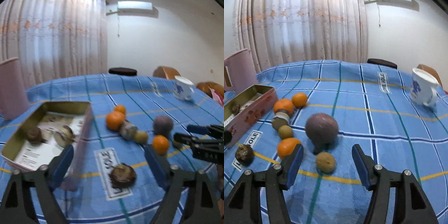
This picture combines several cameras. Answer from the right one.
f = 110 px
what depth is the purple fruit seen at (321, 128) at roughly 139 mm
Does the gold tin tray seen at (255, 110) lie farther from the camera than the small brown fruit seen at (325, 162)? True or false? true
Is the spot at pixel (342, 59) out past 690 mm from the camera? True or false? true
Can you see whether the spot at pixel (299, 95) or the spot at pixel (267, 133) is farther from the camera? the spot at pixel (299, 95)
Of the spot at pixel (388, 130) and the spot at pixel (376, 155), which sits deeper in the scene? the spot at pixel (388, 130)
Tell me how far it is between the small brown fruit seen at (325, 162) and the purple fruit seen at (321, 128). roughly 45 mm
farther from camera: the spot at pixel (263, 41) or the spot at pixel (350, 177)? the spot at pixel (263, 41)
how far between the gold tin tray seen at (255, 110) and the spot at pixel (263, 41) roughly 1002 mm
